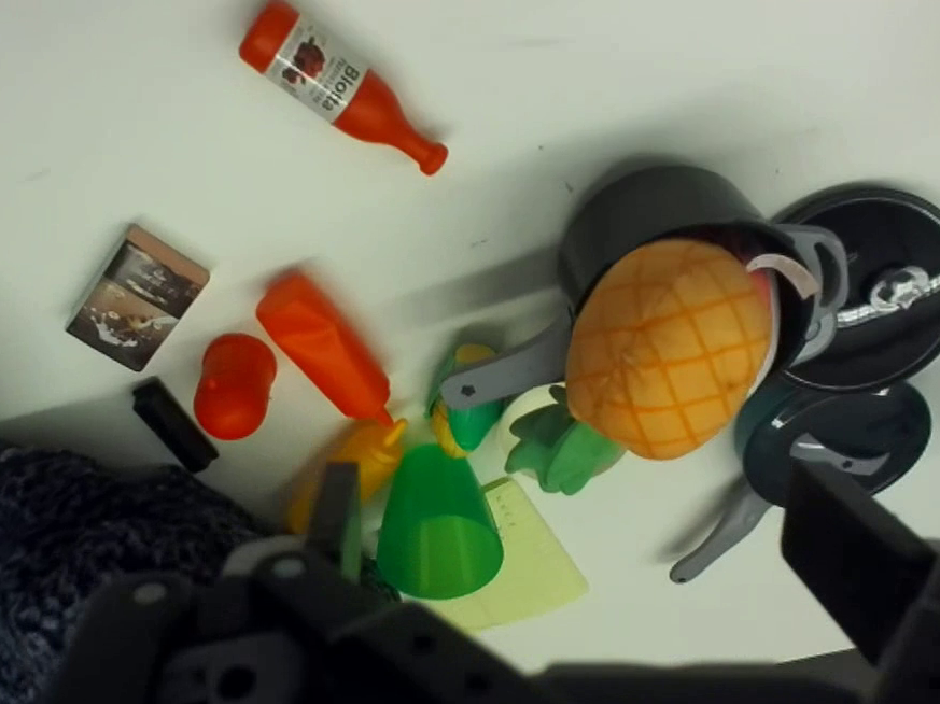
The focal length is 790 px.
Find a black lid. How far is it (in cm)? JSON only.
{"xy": [902, 313], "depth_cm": 44.1}
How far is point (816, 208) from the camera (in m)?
0.43
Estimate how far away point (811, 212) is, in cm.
42.9
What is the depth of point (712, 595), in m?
0.64
